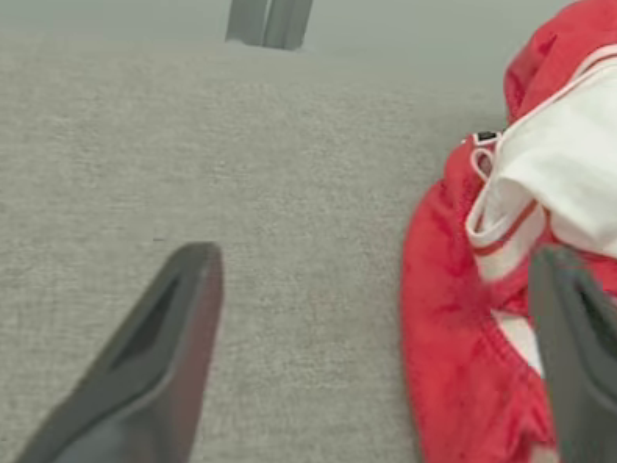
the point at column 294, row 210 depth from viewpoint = 28.9 cm
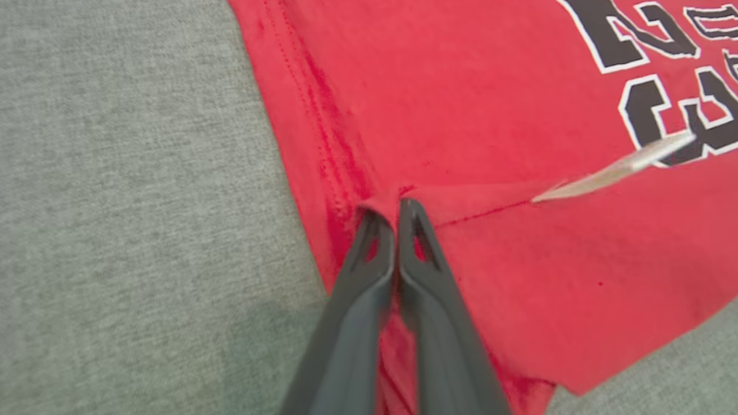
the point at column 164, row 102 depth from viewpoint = 12.0 cm
